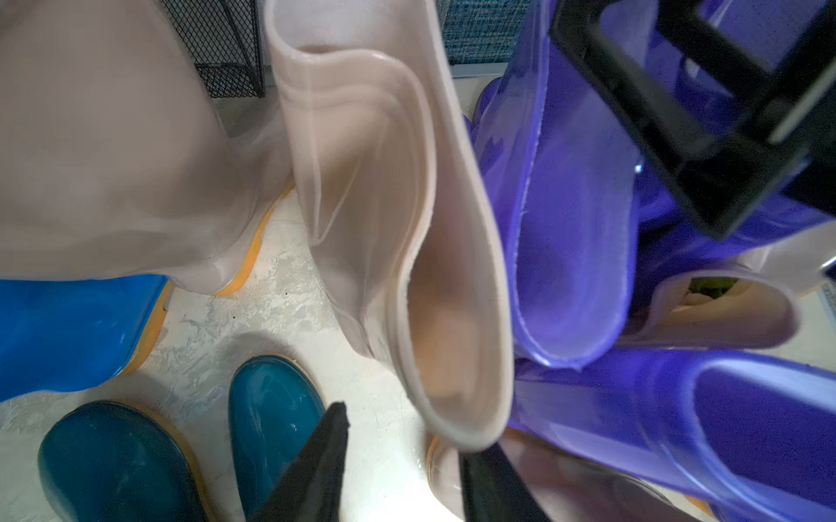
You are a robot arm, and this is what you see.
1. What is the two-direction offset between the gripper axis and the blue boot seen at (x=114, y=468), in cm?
23.2 centimeters left, 16.2 centimeters down.
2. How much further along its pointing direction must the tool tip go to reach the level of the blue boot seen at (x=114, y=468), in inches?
Approximately 2.9 inches.
